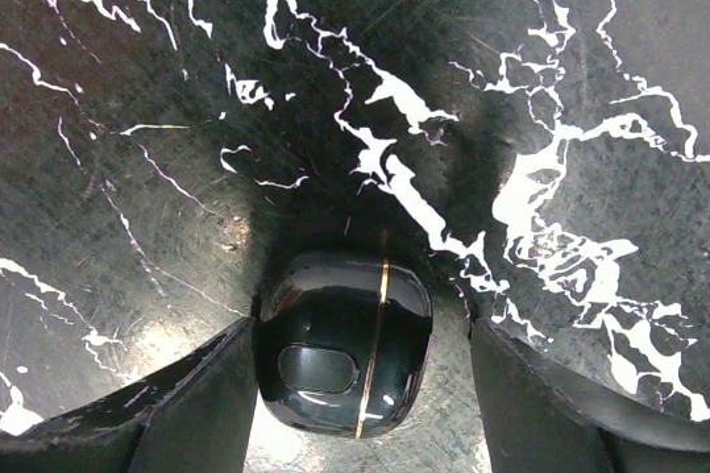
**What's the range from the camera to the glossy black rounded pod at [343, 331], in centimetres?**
~13.0 cm.

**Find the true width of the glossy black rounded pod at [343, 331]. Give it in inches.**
~1.8 in.

